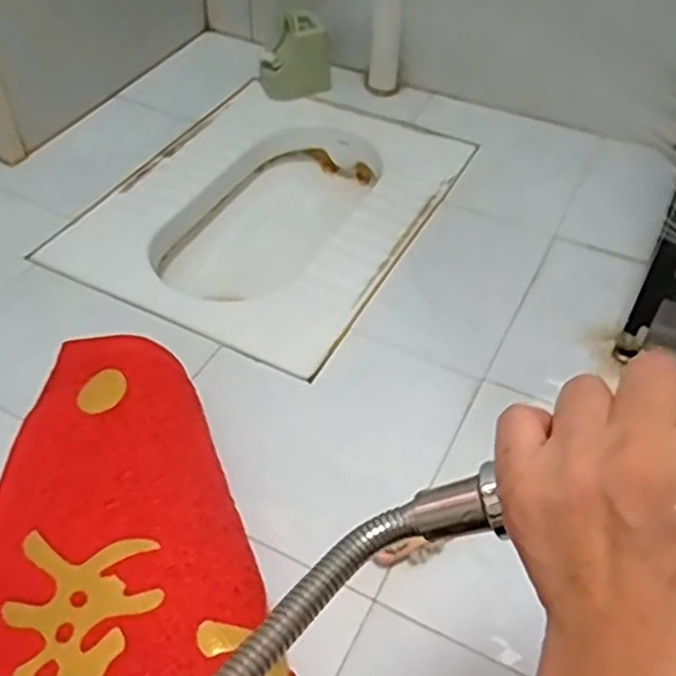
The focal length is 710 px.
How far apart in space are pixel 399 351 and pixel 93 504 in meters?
0.401

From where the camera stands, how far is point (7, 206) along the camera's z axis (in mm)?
1008

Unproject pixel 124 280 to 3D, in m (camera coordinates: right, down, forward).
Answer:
(-0.282, -0.076, 0.939)

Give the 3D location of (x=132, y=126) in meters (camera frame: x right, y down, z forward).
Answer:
(-0.346, -0.356, 1.201)

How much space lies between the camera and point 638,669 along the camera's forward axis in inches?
8.39

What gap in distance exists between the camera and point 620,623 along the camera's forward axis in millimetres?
218

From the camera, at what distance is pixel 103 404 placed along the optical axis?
2.235ft

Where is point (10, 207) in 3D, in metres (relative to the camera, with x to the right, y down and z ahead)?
(-0.465, -0.186, 1.009)

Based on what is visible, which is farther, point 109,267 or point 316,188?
point 316,188

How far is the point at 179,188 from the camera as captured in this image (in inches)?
42.87

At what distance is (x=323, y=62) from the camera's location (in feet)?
4.100

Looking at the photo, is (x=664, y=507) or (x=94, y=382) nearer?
(x=664, y=507)

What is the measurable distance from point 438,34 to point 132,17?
62.6cm

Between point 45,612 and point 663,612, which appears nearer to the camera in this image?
point 663,612

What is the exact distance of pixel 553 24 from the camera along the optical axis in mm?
1104

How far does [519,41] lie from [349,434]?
2.425 ft

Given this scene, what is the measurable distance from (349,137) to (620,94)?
16.77 inches

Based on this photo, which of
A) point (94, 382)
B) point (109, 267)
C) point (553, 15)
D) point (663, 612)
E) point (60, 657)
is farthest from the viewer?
point (553, 15)

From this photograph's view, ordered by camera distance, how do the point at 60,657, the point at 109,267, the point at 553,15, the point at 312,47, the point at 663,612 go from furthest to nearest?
the point at 312,47 > the point at 553,15 > the point at 109,267 > the point at 60,657 > the point at 663,612

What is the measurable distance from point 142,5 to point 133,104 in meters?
0.309

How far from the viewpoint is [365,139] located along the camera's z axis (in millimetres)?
1158

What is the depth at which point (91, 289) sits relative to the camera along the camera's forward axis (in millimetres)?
925

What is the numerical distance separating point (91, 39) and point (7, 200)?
588 millimetres
